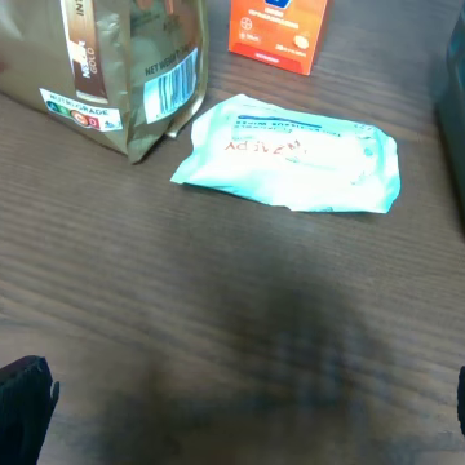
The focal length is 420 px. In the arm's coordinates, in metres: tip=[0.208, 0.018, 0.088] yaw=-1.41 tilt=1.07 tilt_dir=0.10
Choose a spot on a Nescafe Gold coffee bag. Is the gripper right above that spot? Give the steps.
Nescafe Gold coffee bag: pixel (98, 60)
Going straight down, the gripper lands at: (225, 447)
Gap right in the picture ≈ -0.071 m
Gap up in the picture ≈ 0.154 m
Picture right, in the arm's axes = (cos(yaw), sin(yaw)) = (cos(-1.41), sin(-1.41)) = (0.160, -0.987)
Picture up, in the arm's axes = (-sin(yaw), cos(yaw)) = (0.987, 0.160)
Move = gap right · picture right + gap up · picture up = -0.071 · (0.160, -0.987) + 0.154 · (0.987, 0.160) = (0.141, 0.095) m
Goal = tip + move = (0.208, 0.018) + (0.141, 0.095) = (0.349, 0.113) m
Length of the move = √(0.141² + 0.095²) = 0.170 m
Lined up (within 0.02 m)? 0.170 ≥ 0.02, so no
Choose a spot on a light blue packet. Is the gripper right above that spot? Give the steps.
Light blue packet: pixel (305, 162)
Going straight down, the gripper lands at: (225, 447)
Gap right in the picture ≈ 0.037 m
Gap up in the picture ≈ 0.140 m
Picture right, in the arm's axes = (cos(yaw), sin(yaw)) = (cos(-1.41), sin(-1.41)) = (0.160, -0.987)
Picture up, in the arm's axes = (-sin(yaw), cos(yaw)) = (0.987, 0.160)
Move = gap right · picture right + gap up · picture up = 0.037 · (0.160, -0.987) + 0.140 · (0.987, 0.160) = (0.144, -0.014) m
Goal = tip + move = (0.208, 0.018) + (0.144, -0.014) = (0.352, 0.004) m
Length of the move = √(0.144² + (-0.014)²) = 0.145 m
Lined up (within 0.02 m)? 0.145 ≥ 0.02, so no
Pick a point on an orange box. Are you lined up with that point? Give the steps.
Orange box: pixel (273, 25)
Going straight down, the gripper lands at: (225, 447)
Gap right in the picture ≈ 0.020 m
Gap up in the picture ≈ 0.269 m
Picture right, in the arm's axes = (cos(yaw), sin(yaw)) = (cos(-1.41), sin(-1.41)) = (0.160, -0.987)
Picture up, in the arm's axes = (-sin(yaw), cos(yaw)) = (0.987, 0.160)
Move = gap right · picture right + gap up · picture up = 0.020 · (0.160, -0.987) + 0.269 · (0.987, 0.160) = (0.269, 0.023) m
Goal = tip + move = (0.208, 0.018) + (0.269, 0.023) = (0.477, 0.041) m
Length of the move = √(0.269² + 0.023²) = 0.270 m
Lined up (within 0.02 m)? 0.270 ≥ 0.02, so no
